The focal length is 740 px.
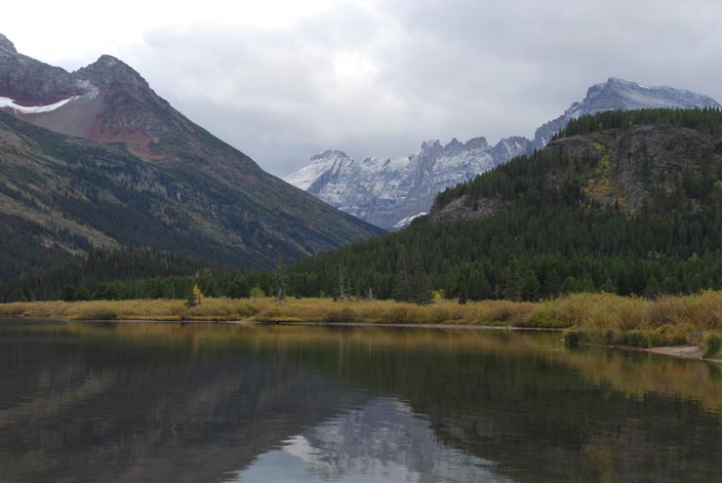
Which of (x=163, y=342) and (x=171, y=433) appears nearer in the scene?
(x=171, y=433)

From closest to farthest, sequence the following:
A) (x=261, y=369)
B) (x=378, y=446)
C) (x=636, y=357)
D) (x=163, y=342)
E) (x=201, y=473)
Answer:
1. (x=201, y=473)
2. (x=378, y=446)
3. (x=261, y=369)
4. (x=636, y=357)
5. (x=163, y=342)

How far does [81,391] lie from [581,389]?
25.8m

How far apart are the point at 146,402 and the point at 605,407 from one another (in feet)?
68.7

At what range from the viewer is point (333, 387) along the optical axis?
3962cm

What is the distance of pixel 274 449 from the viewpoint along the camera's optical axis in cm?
2442

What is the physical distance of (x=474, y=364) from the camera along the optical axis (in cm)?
5106

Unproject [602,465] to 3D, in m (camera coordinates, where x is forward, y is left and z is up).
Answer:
(22.08, -7.25, -6.74)

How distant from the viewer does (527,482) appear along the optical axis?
2014 cm

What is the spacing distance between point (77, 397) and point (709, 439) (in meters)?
27.9

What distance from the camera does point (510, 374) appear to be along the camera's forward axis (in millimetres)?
45344

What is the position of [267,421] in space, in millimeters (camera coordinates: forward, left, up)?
(29656, 3757, -7238)

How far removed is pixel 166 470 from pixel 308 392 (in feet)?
55.4

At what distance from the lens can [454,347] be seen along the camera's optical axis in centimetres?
6688

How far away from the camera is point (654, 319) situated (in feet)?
229

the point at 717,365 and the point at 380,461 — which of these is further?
the point at 717,365

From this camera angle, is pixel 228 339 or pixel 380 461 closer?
pixel 380 461

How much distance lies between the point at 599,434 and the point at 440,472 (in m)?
8.42

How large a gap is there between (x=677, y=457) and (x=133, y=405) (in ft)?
74.5

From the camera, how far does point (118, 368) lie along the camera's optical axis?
4869cm

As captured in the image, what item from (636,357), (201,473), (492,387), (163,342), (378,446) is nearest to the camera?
(201,473)

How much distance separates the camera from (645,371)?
1876 inches

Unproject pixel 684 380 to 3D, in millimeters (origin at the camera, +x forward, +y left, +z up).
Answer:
(43125, -18962, -8123)
